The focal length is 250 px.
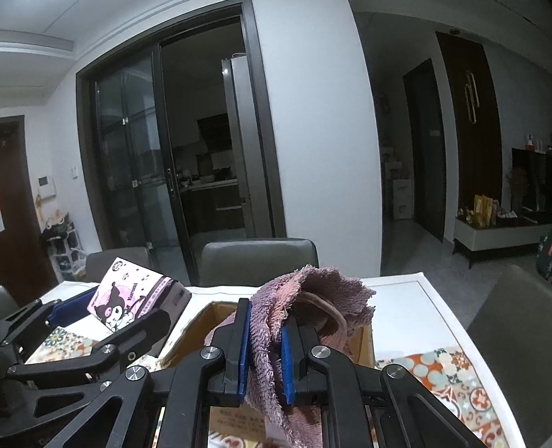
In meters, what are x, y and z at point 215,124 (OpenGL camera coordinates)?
(-0.866, 1.469, -3.356)

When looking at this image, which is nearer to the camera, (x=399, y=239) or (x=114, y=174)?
(x=114, y=174)

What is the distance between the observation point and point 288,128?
130.4 centimetres

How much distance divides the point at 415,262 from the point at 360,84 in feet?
5.533

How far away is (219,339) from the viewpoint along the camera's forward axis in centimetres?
8.5

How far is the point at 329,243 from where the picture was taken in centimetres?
147.1

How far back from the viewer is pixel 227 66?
57.27 inches

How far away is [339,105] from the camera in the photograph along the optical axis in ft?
4.029

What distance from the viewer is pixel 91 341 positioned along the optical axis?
44.7cm

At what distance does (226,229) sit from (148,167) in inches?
79.51

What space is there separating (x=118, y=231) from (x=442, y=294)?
8.765 feet

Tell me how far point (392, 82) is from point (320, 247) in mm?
2937

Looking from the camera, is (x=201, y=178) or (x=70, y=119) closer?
(x=70, y=119)

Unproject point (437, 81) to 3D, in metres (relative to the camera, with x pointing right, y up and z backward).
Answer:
(1.710, 1.524, -1.877)

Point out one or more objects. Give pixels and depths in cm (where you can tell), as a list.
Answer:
- fluffy mauve towel (312,300): 11.8 cm
- box (364,344)

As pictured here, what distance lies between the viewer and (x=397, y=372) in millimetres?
62

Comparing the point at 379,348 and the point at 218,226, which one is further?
the point at 218,226

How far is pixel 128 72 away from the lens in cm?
137.4
